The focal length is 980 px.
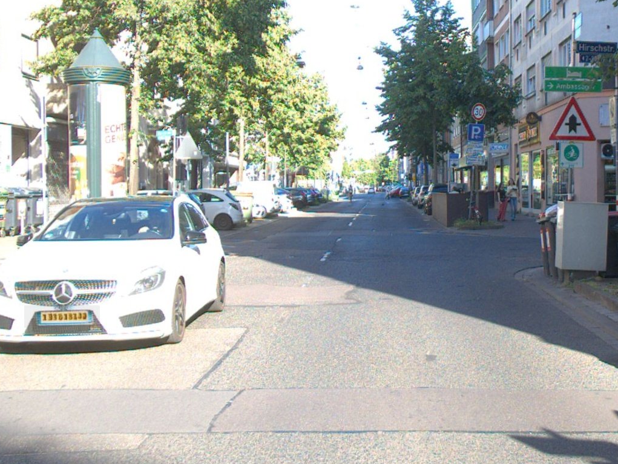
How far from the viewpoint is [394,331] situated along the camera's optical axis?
10.6m

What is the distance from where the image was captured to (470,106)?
35698 millimetres

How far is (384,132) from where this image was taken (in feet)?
248

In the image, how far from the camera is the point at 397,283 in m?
15.7

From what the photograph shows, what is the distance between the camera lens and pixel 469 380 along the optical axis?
26.0 ft

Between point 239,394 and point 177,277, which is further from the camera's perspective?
point 177,277

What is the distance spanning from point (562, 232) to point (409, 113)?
4771 cm

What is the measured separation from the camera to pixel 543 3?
41133mm

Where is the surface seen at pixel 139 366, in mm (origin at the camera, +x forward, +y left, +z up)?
(8624, 1441, -1096)

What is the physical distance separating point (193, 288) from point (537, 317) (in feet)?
13.7

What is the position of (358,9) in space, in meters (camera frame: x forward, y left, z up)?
(39.39, -1.97, 8.58)

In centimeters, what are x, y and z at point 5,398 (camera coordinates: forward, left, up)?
(760, 225, -118)

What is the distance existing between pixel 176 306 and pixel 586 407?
4430 millimetres

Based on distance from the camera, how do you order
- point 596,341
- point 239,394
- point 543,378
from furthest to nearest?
point 596,341, point 543,378, point 239,394

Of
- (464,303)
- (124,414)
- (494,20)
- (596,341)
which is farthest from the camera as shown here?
(494,20)

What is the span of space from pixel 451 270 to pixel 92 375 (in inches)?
420

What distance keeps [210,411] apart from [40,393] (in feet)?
4.99

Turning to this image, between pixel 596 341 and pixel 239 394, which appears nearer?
pixel 239 394

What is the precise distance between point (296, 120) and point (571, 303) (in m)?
50.2

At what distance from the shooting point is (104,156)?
25949 millimetres

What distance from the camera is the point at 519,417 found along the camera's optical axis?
259 inches

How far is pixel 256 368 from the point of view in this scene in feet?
28.0
